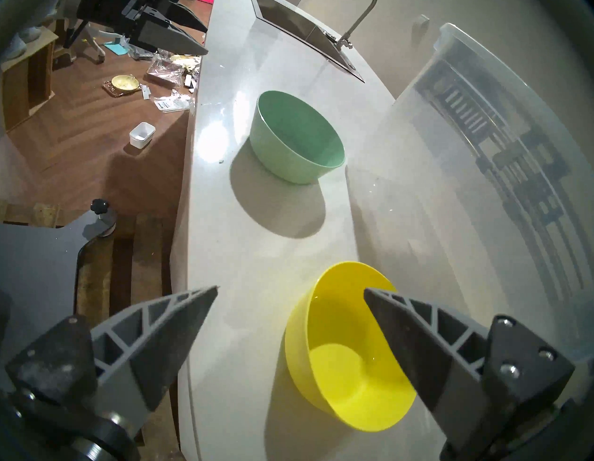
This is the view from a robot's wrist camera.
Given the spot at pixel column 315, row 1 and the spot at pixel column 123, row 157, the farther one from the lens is the spot at pixel column 315, row 1.
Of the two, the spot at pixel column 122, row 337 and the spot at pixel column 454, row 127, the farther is the spot at pixel column 454, row 127.
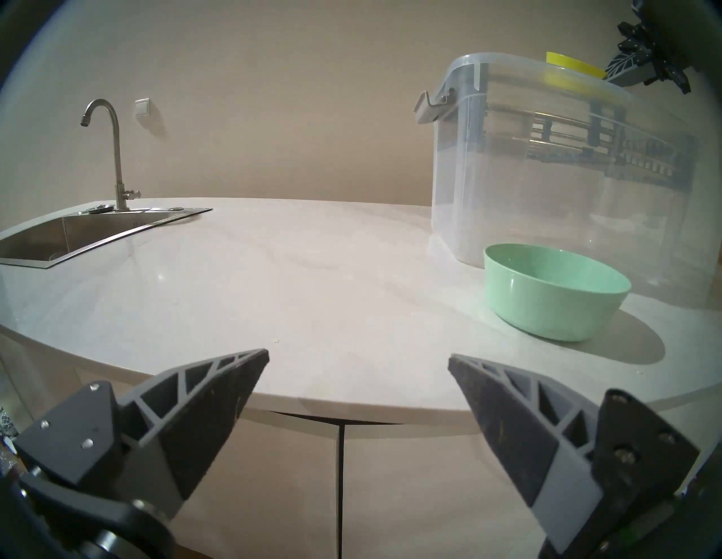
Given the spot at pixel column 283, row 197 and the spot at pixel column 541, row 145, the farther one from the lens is the spot at pixel column 283, row 197.
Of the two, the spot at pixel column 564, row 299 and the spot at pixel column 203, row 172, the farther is the spot at pixel column 203, row 172.
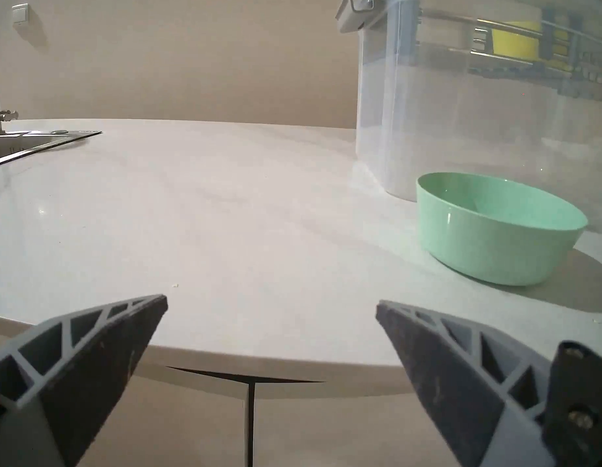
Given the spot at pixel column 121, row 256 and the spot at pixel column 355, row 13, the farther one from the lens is the spot at pixel column 355, row 13.
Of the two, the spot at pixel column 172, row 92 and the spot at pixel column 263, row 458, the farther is the spot at pixel column 172, row 92.
